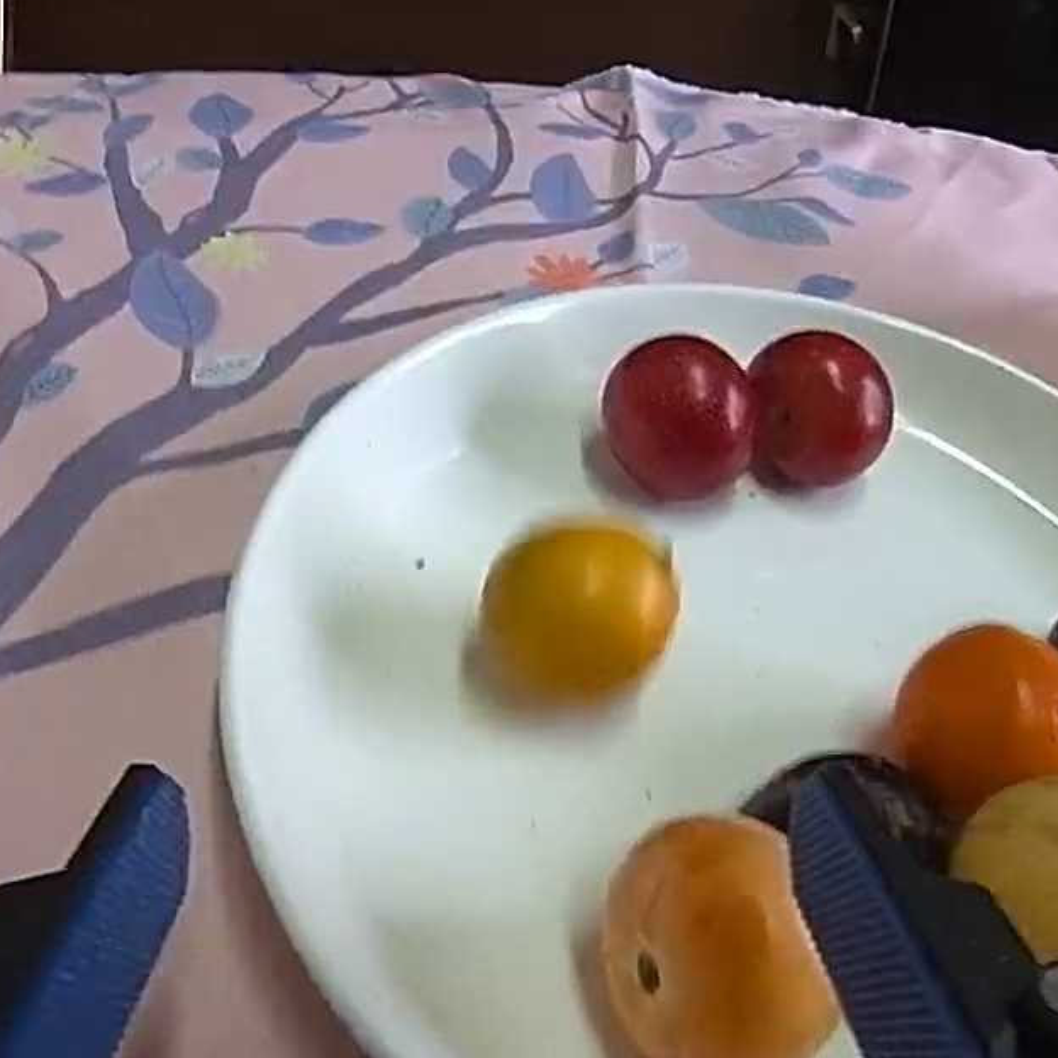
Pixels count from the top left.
Prompt: If I put my fingers on the left side of the yellow fruit at (582, 601), from the camera's view, are they between the yellow fruit at (582, 601) and the large orange at (996, 707)?
Response: no

Prompt: Dragging the mouse pointer from the yellow fruit at (582, 601) to the large orange at (996, 707) in this image, which way would it move, left or right?
Response: right

